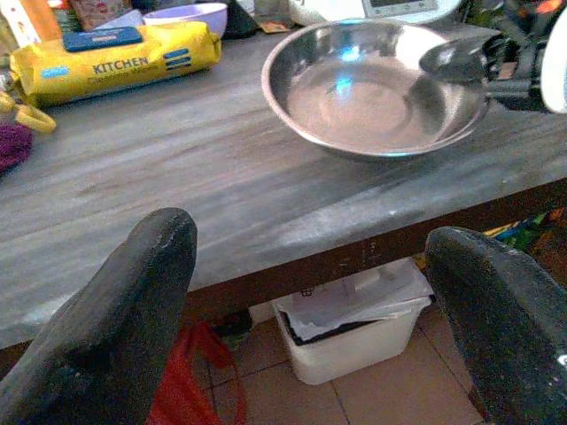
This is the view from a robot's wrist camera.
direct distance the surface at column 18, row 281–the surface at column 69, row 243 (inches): 1.4
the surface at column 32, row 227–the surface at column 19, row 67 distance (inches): 10.3
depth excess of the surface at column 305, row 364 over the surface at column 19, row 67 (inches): 15.1
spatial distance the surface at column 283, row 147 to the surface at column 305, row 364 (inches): 24.4
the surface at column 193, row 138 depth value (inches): 13.1
